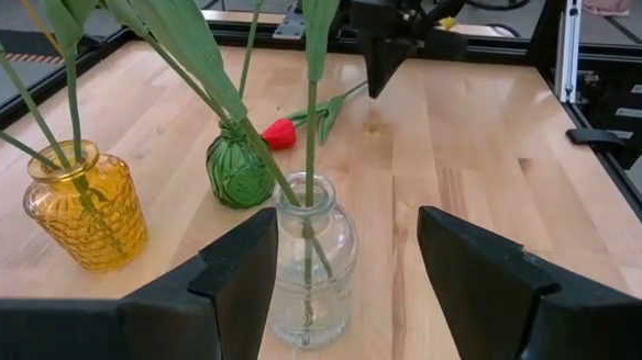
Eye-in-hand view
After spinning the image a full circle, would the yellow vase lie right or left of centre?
left
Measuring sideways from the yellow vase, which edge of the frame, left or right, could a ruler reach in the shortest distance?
left
